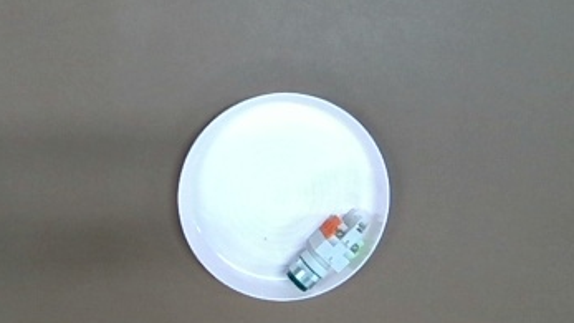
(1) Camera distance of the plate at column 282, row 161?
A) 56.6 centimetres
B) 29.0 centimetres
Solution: A
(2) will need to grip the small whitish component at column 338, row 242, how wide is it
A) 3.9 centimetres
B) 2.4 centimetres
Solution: A
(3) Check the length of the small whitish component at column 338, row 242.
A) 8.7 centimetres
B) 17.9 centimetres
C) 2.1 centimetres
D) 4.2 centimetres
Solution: A
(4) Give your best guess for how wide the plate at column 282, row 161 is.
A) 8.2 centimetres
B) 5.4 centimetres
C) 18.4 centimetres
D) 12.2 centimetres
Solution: C
